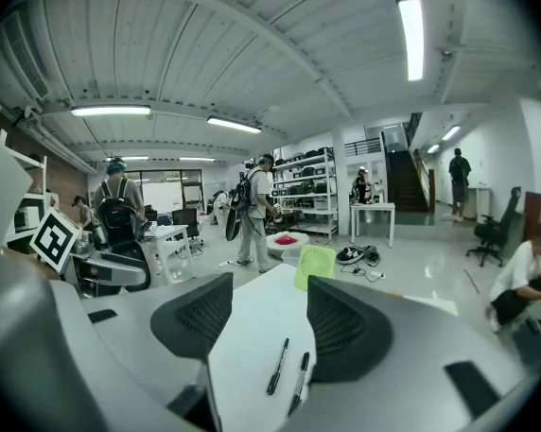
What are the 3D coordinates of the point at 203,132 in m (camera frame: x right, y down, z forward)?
(-1.709, -2.124, 3.124)

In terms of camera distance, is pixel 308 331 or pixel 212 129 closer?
pixel 308 331

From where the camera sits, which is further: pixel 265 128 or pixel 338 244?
pixel 265 128

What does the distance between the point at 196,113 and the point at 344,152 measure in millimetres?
3205

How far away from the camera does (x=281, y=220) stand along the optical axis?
12.896ft

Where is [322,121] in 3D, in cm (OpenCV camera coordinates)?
(128.5, -231.9, 301.3)

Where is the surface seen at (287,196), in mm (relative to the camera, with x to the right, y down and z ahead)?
(425, -508, 3619)

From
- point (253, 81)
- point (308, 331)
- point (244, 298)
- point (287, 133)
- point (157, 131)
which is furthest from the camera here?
point (287, 133)

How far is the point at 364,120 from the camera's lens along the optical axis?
2.409m

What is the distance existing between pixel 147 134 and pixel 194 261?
10.575 feet

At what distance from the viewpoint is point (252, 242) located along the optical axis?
327.2 centimetres

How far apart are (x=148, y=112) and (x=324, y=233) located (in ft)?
13.569

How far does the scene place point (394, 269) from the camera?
4.920 ft

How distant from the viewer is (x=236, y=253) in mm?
2688

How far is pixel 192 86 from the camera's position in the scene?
4.957ft

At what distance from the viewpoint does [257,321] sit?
35.7 cm

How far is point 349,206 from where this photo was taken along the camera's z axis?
3.166 metres

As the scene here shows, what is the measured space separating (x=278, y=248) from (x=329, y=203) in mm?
1471

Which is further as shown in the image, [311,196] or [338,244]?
[311,196]

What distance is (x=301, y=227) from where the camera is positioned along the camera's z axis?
11.466 feet

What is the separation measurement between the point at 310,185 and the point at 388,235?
2134mm

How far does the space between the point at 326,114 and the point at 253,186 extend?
2.660 meters

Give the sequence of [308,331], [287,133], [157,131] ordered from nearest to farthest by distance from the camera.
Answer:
[308,331] < [157,131] < [287,133]
